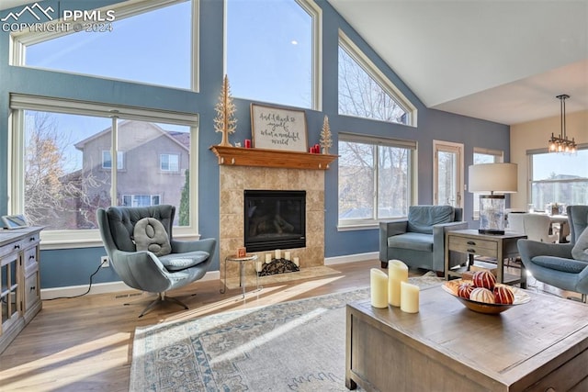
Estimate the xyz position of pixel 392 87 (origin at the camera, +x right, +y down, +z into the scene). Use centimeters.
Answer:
(171, -188, 511)

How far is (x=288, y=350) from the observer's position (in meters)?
1.93

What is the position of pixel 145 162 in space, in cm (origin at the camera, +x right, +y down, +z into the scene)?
(-173, -39, 345)

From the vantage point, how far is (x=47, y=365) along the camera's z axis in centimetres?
179

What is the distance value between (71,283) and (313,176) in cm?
309

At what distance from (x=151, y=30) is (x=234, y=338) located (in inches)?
140

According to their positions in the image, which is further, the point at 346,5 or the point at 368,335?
the point at 346,5

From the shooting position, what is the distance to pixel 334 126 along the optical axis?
449cm

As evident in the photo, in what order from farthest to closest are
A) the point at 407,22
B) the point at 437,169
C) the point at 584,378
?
the point at 437,169 → the point at 407,22 → the point at 584,378

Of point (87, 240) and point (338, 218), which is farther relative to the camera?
point (338, 218)

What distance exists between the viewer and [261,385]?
1.59 meters

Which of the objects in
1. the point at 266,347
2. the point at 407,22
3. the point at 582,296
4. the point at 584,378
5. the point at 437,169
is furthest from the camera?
the point at 437,169

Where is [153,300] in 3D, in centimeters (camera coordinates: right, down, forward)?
(-136, 102, 288)

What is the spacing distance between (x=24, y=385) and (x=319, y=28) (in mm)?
4894

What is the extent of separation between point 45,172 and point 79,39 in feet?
4.81

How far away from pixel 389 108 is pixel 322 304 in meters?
3.76

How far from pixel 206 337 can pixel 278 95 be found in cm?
324

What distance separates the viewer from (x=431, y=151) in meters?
5.40

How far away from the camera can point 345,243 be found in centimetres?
454

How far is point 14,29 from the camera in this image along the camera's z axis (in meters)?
2.86

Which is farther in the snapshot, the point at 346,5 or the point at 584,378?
the point at 346,5

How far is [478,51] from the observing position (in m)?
3.97

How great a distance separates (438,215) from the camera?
4.14 meters
